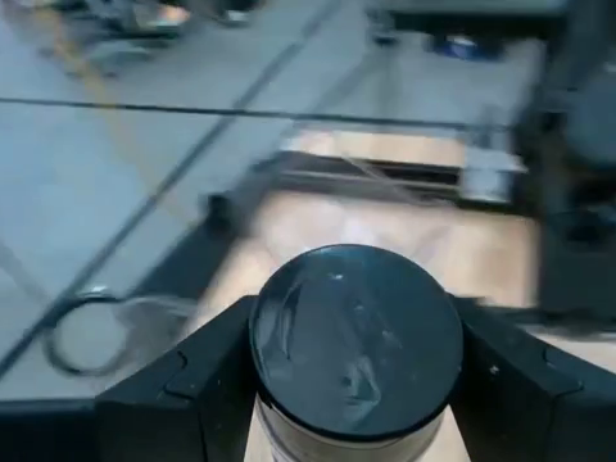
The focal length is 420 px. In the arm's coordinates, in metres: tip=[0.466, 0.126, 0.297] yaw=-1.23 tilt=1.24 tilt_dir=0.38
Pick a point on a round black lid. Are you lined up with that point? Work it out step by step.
Round black lid: pixel (357, 343)
Where the gripper would land if it went straight down: (342, 307)
Error right in the picture ≈ 0.002 m
Error up in the picture ≈ -0.024 m
Picture right, in the arm's axes = (cos(yaw), sin(yaw)) = (cos(-1.23), sin(-1.23)) = (0.334, -0.942)
Picture up, in the arm's axes = (-sin(yaw), cos(yaw)) = (0.942, 0.334)
Move = error right · picture right + error up · picture up = 0.002 · (0.334, -0.942) + (-0.024) · (0.942, 0.334) = (-0.022, -0.010) m
Target = tip + move = (0.466, 0.126) + (-0.022, -0.010) = (0.444, 0.116) m
Length of the move = √((-0.022)² + (-0.010)²) = 0.024 m
Lined up (within 0.02 m)? 0.024 ≥ 0.02, so no
